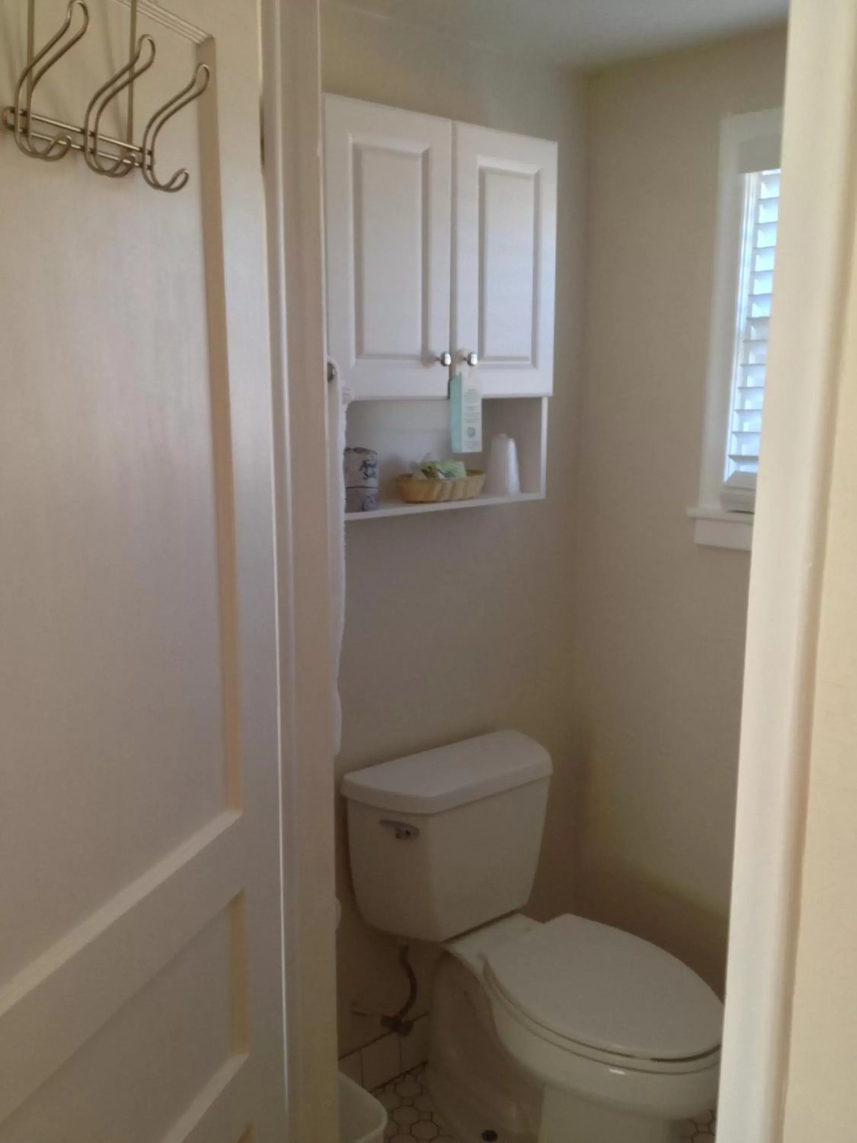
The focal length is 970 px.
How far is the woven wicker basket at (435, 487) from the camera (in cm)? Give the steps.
Edge pixels: (398, 490), (483, 485)
Real size ~ 17.2 cm
Size in the image = sqrt((483 - 398)**2 + (490 - 485)**2) = 85 px
Distance = focal length * real size / size in the image = 970 * 17.2 / 85 = 196.3 cm
